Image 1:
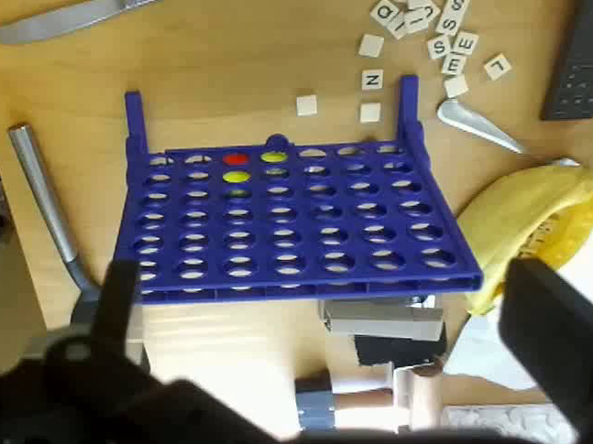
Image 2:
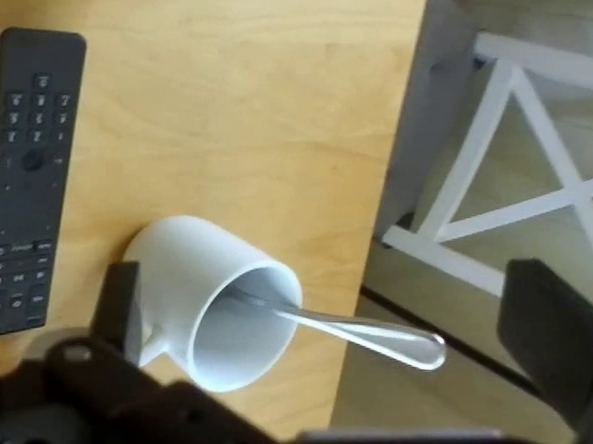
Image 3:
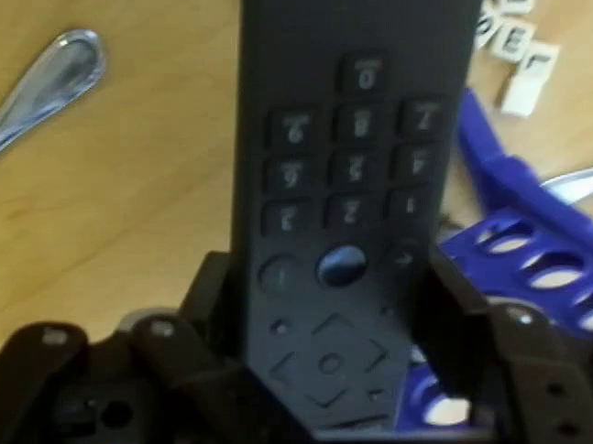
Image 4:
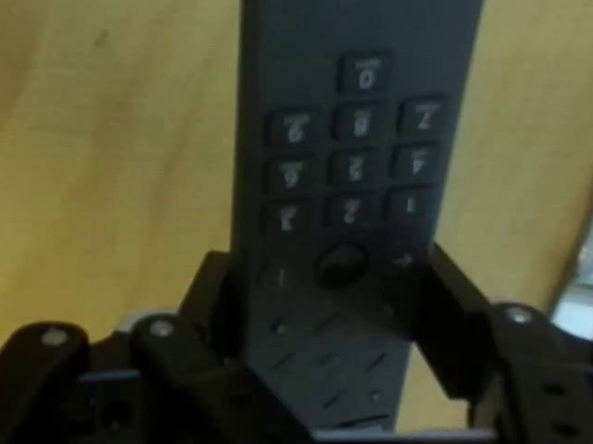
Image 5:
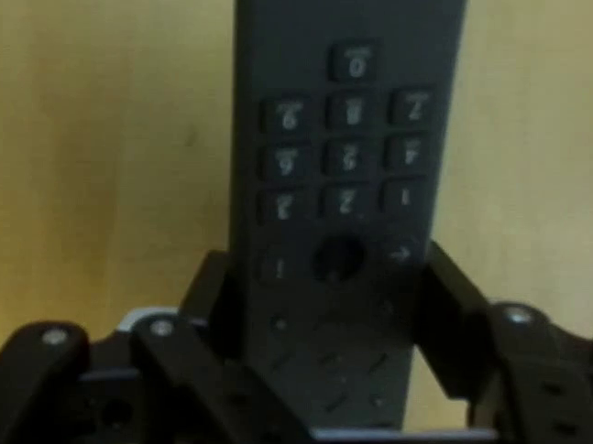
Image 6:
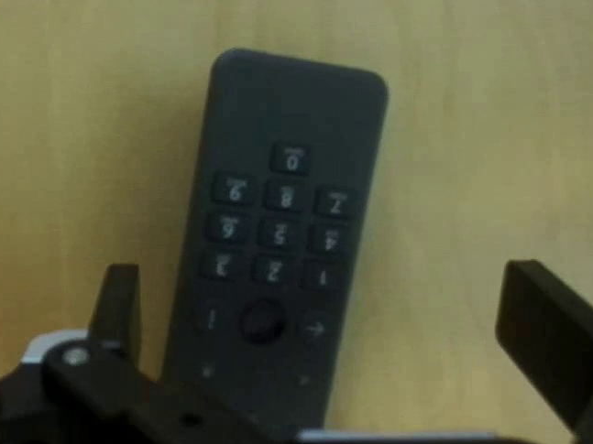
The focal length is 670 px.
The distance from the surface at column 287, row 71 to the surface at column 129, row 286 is 68 millimeters.
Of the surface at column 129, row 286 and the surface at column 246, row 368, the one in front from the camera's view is the surface at column 129, row 286.
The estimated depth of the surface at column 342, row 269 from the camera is 181 millimeters.
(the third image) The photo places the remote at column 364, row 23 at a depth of 120 millimeters.
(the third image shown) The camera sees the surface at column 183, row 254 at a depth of 360 millimeters.
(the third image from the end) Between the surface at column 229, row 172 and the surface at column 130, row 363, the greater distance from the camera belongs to the surface at column 229, row 172.
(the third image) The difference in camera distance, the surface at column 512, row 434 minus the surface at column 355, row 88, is -30 millimeters.
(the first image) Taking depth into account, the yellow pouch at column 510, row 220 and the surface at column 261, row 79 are 292 millimeters apart.
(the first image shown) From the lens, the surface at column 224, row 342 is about 857 millimeters away.
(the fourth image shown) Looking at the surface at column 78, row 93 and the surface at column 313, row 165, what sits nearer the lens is the surface at column 313, row 165.
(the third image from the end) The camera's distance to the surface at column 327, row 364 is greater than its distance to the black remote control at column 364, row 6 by 36 millimeters.
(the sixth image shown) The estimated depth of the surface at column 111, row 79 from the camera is 186 millimeters.
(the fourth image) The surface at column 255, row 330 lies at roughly 147 millimeters from the camera.
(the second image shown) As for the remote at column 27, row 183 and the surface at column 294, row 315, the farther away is the surface at column 294, row 315.
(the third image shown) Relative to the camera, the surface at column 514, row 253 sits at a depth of 332 millimeters.
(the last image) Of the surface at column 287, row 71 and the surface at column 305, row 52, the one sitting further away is the surface at column 305, row 52.
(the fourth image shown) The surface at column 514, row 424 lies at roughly 95 millimeters from the camera.
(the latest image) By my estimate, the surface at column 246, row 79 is 166 millimeters from the camera.
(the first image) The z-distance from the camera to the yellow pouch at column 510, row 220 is 725 millimeters.
